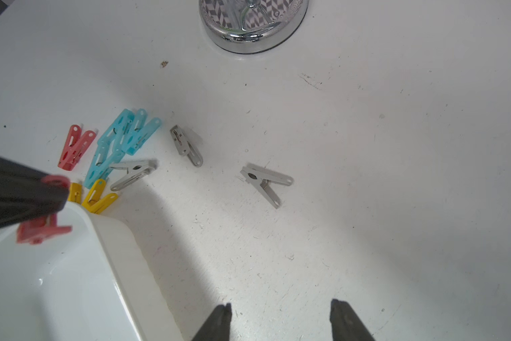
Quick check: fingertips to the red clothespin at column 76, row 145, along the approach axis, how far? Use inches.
Something like 8 inches.
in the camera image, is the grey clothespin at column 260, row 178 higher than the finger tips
Yep.
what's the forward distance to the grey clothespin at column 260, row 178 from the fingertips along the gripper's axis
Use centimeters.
The grey clothespin at column 260, row 178 is 17 centimeters ahead.
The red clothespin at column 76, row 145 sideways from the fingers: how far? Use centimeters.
24 centimeters to the left or so.
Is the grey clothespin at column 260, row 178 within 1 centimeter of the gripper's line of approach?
nope
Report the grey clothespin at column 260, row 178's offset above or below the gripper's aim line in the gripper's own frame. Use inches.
Go 1 inch down.
